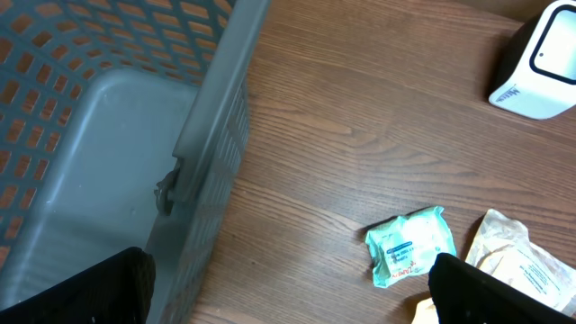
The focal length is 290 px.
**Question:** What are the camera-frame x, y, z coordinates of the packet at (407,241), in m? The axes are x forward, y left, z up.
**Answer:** [0.366, -0.149, -0.099]

